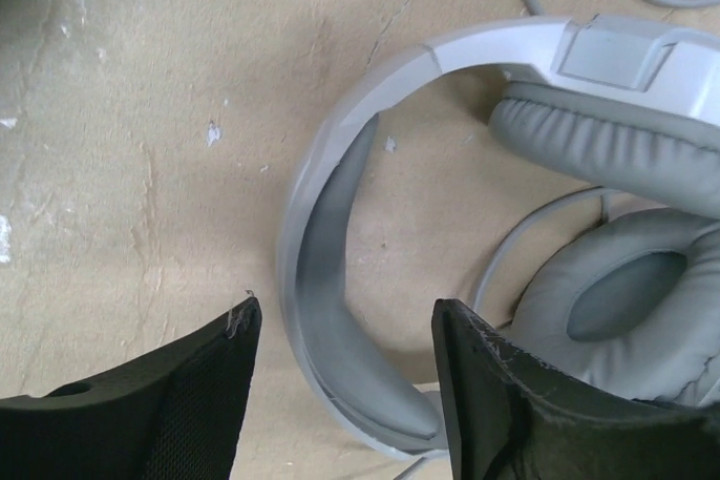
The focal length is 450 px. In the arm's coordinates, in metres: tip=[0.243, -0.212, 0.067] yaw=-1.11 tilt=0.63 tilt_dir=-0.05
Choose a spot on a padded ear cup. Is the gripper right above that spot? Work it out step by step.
Padded ear cup: at (640, 151)
Spot straight below the gripper: (338, 281)
Offset right in the picture ≈ 0.075 m
Offset up in the picture ≈ 0.053 m
Picture right, in the arm's axes = (cos(yaw), sin(yaw)) = (cos(-1.11), sin(-1.11)) = (0.445, -0.896)
Picture up, in the arm's axes = (-sin(yaw), cos(yaw)) = (0.896, 0.445)
Move = offset right × picture right + offset up × picture up = 0.075 × (0.445, -0.896) + 0.053 × (0.896, 0.445) = (0.081, -0.044) m
Goal = tip + move = (0.243, -0.212) + (0.081, -0.044) = (0.324, -0.256) m
Length of the move = √(0.081² + (-0.044)²) = 0.092 m
Lined up (within 0.02 m)? 0.092 ≥ 0.02, so no
